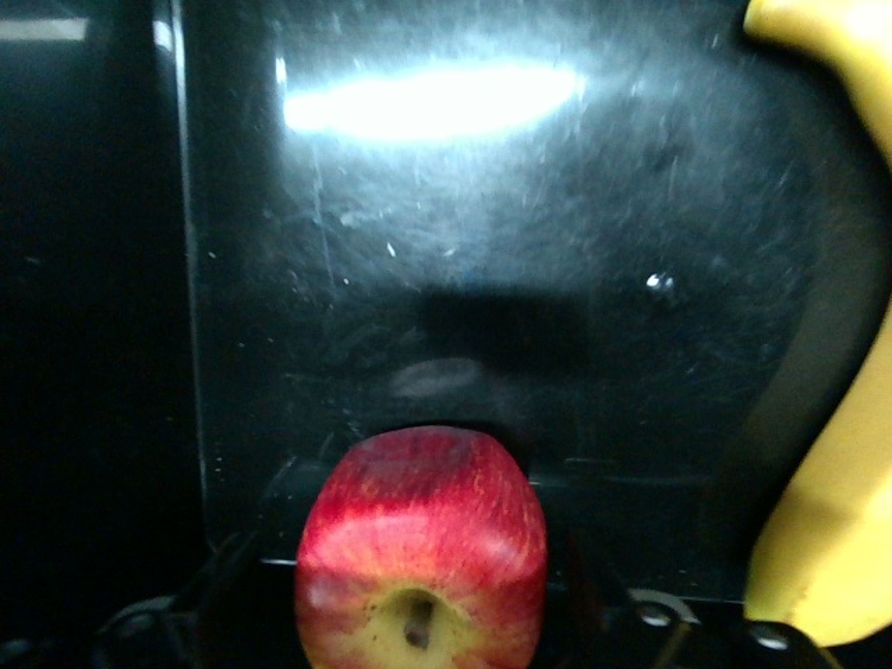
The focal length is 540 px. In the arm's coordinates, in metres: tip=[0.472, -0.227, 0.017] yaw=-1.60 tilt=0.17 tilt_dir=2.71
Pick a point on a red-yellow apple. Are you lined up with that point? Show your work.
Red-yellow apple: at (420, 574)
Where the gripper would land: (416, 544)
Gap right in the image ≈ 0.007 m
Gap up in the image ≈ 0.020 m (measured in the arm's xy plane; from this camera angle, the point appears below the landing spot)
Image right, in the arm's axes = (cos(yaw), sin(yaw)) = (cos(-1.60), sin(-1.60)) = (-0.029, -1.000)
Image up, in the arm's axes = (-sin(yaw), cos(yaw)) = (1.000, -0.029)
Move = gap right × image right + gap up × image up = 0.007 × (-0.029, -1.000) + 0.020 × (1.000, -0.029) = (0.020, -0.008) m
New position = tip + move = (0.472, -0.227) + (0.020, -0.008) = (0.492, -0.235) m
Length of the move = √(0.020² + (-0.008)²) = 0.022 m
Lined up (within 0.02 m)? 0.022 ≥ 0.02, so no
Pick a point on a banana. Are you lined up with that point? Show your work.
Banana: at (823, 554)
Where the gripper would land: (416, 544)
Gap right in the image ≈ 0.116 m
Gap up in the image ≈ 0.003 m
Image right, in the arm's axes = (cos(yaw), sin(yaw)) = (cos(-1.60), sin(-1.60)) = (-0.029, -1.000)
Image up, in the arm's axes = (-sin(yaw), cos(yaw)) = (1.000, -0.029)
Move = gap right × image right + gap up × image up = 0.116 × (-0.029, -1.000) + 0.003 × (1.000, -0.029) = (0.000, -0.116) m
New position = tip + move = (0.472, -0.227) + (0.000, -0.116) = (0.472, -0.343) m
Length of the move = √(0.000² + (-0.116)²) = 0.116 m
Lined up (within 0.02 m)? 0.116 ≥ 0.02, so no
